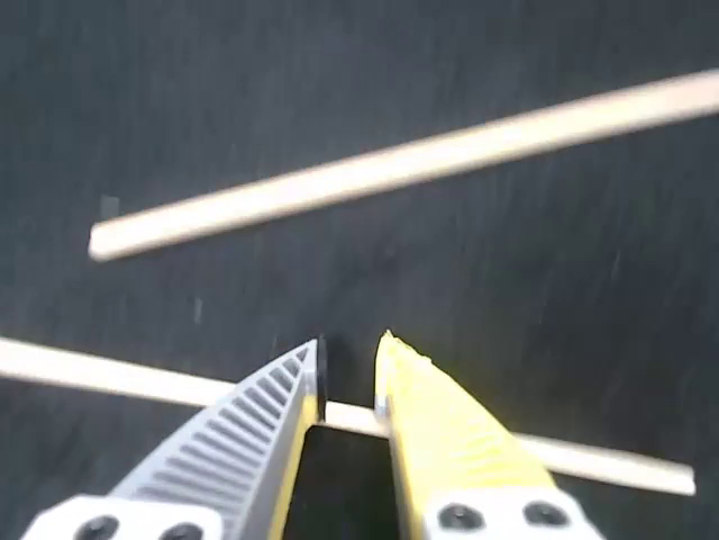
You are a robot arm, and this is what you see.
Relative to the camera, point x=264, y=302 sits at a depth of 13.8 cm.
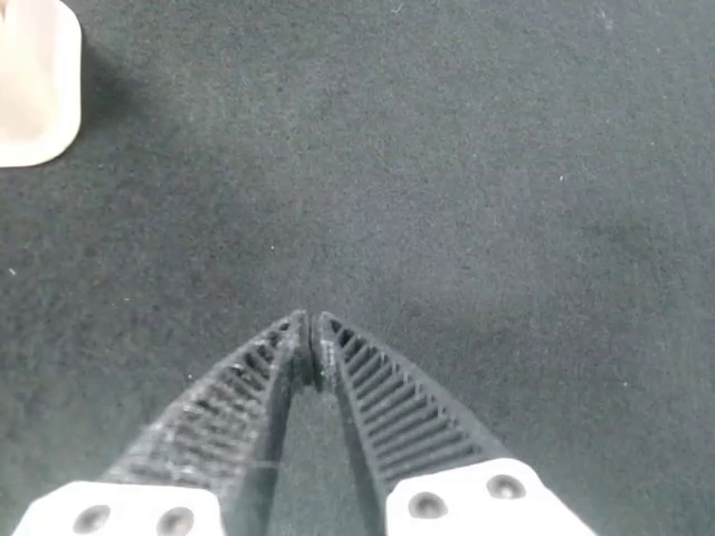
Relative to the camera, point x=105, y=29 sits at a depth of 20.5 cm.
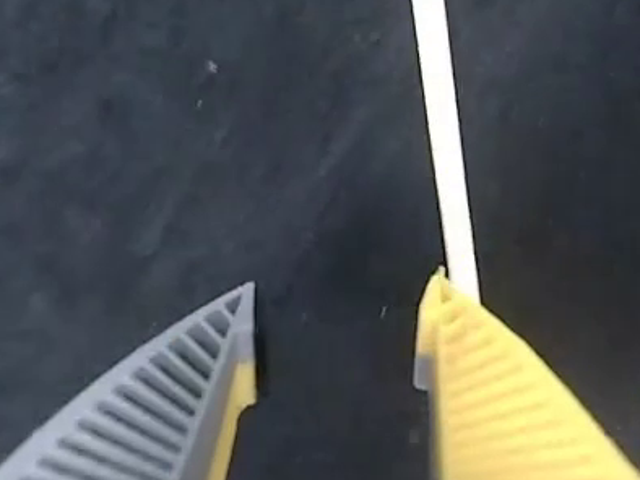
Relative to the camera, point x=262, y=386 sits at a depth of 16.8 cm.
